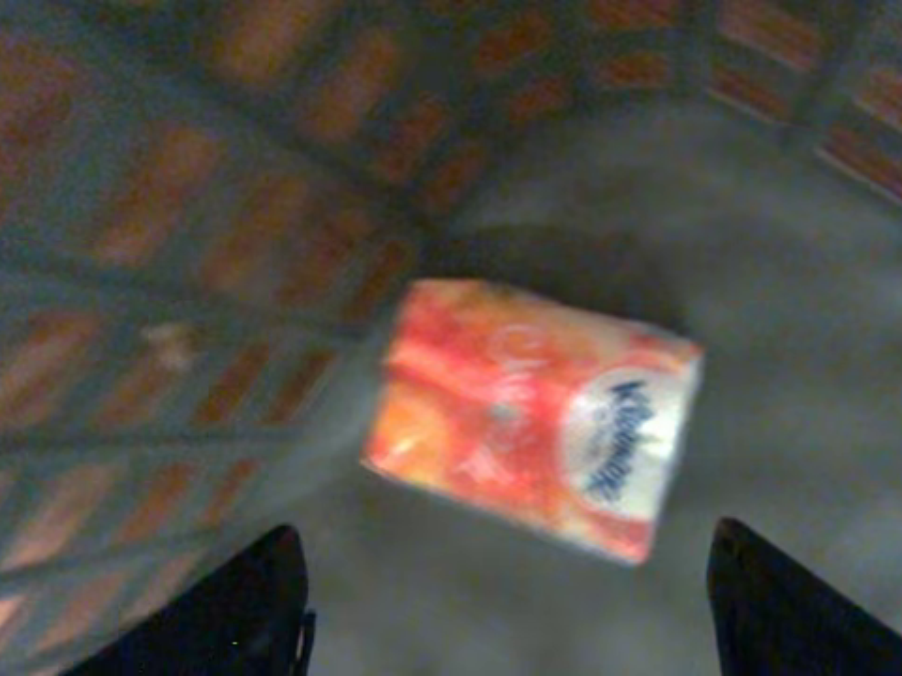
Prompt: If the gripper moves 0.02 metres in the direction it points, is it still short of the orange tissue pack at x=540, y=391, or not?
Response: yep

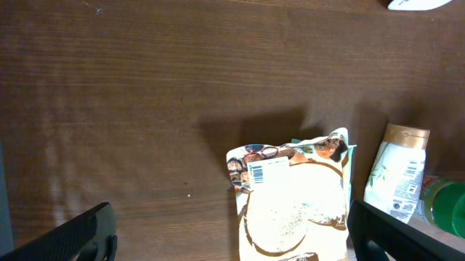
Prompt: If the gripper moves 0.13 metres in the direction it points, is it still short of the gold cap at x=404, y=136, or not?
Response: yep

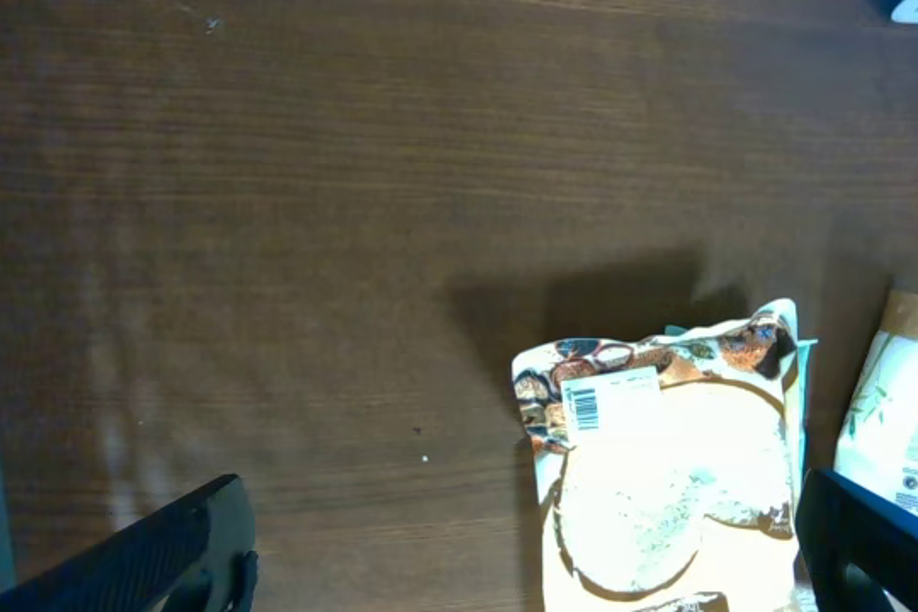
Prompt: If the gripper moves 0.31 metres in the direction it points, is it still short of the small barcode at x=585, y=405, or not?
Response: nope

